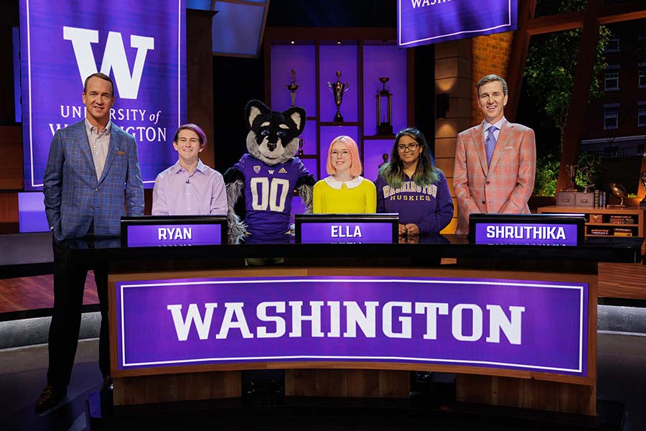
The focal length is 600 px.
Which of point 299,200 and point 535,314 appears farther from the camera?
point 299,200

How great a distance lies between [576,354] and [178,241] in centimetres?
169

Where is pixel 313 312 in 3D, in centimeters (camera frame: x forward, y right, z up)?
(264, -4, -43)

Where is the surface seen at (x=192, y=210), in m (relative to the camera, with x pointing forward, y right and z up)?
(3.16, -0.68, 0.02)

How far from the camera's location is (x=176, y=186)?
10.3 feet

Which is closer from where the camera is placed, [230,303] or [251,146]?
[230,303]

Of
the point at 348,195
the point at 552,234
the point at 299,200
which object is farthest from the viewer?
the point at 299,200

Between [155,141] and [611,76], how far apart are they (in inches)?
774

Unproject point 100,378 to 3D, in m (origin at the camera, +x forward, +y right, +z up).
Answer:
(3.23, -1.19, -0.87)

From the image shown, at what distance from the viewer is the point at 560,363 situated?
8.05 feet

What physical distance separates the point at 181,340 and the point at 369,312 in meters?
0.82

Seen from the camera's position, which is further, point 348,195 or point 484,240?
point 348,195

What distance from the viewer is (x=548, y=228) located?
2391 millimetres

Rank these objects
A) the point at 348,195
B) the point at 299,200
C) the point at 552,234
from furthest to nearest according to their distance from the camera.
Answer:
the point at 299,200 > the point at 348,195 > the point at 552,234

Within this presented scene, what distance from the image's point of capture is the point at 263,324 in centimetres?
263

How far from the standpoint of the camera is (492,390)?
263cm

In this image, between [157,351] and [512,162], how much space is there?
1978 mm

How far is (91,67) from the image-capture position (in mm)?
4750

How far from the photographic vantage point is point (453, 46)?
7.58 metres

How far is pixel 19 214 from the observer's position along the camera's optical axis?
565 cm

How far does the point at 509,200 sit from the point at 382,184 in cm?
67

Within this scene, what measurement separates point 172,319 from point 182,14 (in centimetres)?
340

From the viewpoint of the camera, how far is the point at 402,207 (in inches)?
123
